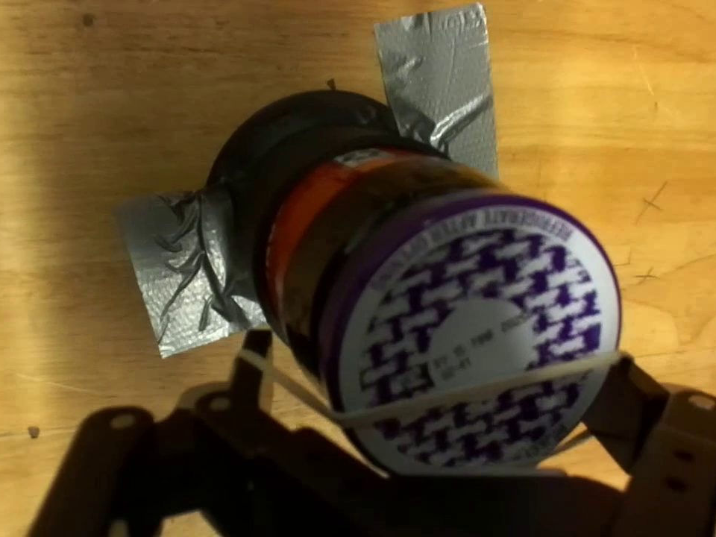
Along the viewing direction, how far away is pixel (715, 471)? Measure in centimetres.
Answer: That's 9.2 centimetres.
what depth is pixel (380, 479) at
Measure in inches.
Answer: About 3.4 inches.
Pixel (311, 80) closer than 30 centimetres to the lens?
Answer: yes
